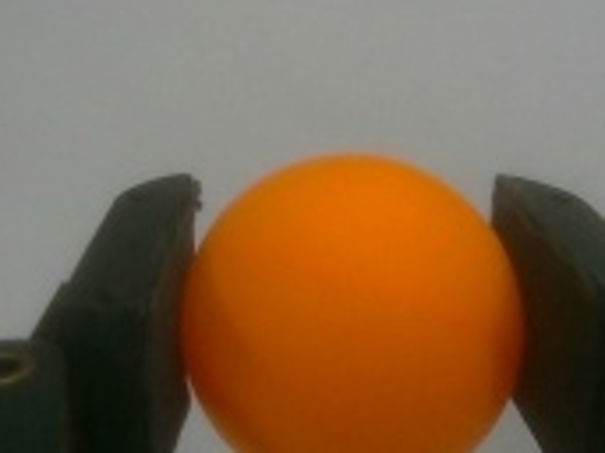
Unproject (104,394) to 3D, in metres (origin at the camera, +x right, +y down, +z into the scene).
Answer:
(-0.018, 0.015, 0.070)

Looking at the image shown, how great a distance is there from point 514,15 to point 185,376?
0.23 meters

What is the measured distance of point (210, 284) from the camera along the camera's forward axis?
8.2 cm

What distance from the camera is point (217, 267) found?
83 mm

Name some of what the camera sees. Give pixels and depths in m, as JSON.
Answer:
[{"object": "ball", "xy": [352, 323], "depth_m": 0.076}]

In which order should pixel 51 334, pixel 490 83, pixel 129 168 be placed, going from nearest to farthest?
pixel 51 334 → pixel 129 168 → pixel 490 83

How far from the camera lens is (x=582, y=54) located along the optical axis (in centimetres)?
26.6

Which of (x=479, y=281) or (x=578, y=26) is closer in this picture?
(x=479, y=281)

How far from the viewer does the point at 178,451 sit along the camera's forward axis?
18.3 cm

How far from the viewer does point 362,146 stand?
239 mm

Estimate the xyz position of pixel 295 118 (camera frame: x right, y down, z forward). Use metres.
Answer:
(-0.002, -0.035, 0.245)

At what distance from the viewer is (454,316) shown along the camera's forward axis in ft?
0.26

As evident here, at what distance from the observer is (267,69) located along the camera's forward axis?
25.8 centimetres

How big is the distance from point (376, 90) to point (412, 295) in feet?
0.60

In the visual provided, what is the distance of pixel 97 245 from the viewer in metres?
0.08

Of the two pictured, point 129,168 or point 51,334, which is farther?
point 129,168

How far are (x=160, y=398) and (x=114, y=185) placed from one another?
0.530 feet
